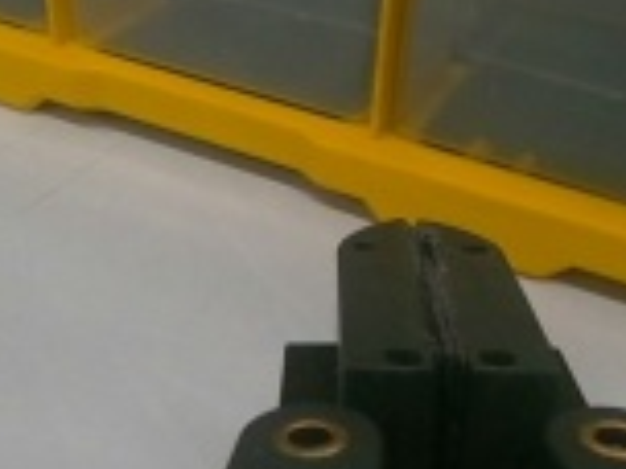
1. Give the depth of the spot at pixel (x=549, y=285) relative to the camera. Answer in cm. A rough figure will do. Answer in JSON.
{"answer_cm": 25}
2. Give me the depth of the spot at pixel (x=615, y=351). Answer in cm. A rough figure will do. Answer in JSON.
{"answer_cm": 23}
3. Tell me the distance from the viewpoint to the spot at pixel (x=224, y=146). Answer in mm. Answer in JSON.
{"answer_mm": 291}
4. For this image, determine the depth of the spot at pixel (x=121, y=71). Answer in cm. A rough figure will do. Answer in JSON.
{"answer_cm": 30}
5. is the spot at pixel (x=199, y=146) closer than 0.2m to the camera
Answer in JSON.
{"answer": false}
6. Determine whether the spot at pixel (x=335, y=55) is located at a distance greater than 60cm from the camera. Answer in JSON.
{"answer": false}
